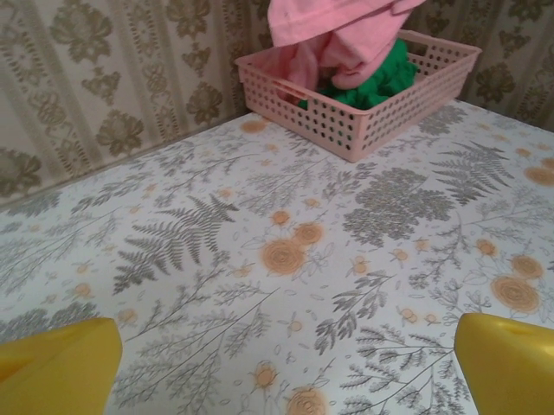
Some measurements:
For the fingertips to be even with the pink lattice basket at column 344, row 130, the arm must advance 36.6 centimeters.
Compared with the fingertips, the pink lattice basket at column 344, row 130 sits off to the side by 8.1 centimeters right.
